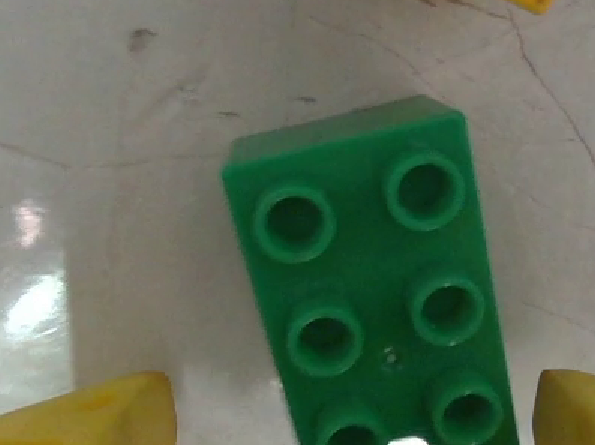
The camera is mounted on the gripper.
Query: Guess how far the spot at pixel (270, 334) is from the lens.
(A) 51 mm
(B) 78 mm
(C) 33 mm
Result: (B)
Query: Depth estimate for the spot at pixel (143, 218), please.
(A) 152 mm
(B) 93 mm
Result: (B)
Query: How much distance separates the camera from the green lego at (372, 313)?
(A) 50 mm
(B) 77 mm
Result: (B)
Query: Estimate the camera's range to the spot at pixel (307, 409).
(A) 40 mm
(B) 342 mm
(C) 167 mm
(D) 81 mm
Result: (D)
